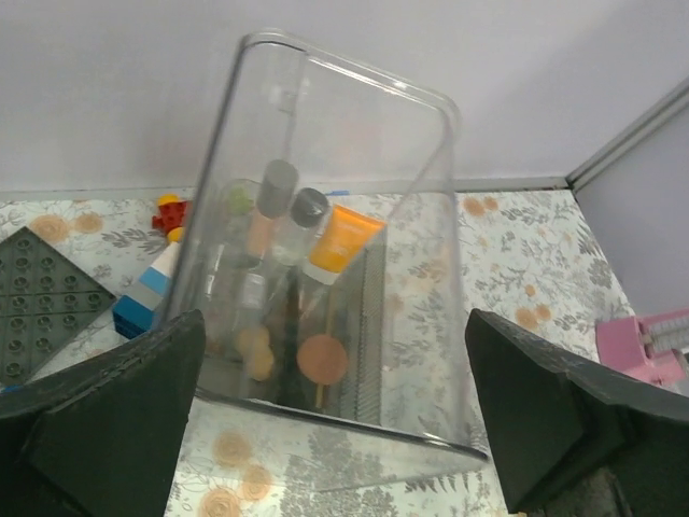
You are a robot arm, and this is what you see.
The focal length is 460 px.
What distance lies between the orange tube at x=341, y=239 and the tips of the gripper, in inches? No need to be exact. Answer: 10 in
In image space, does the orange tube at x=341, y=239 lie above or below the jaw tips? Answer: above
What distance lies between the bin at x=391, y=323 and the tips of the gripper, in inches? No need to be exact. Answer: 11 in
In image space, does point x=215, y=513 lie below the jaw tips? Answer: yes
